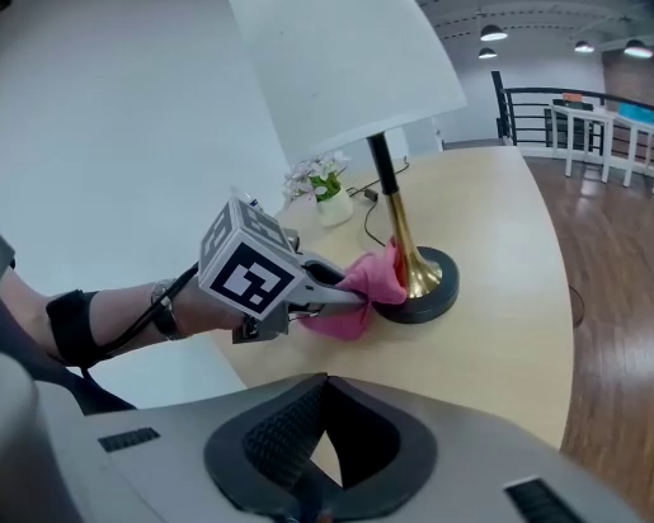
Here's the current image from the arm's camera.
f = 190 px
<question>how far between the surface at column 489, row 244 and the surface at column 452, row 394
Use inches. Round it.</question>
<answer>10 in</answer>
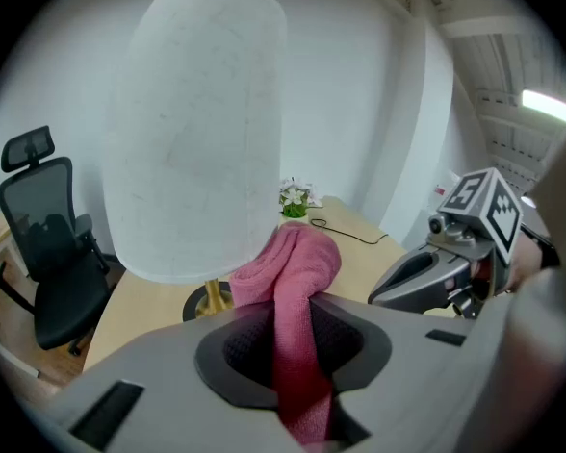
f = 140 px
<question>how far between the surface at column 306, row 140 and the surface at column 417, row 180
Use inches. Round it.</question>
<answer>39 in</answer>
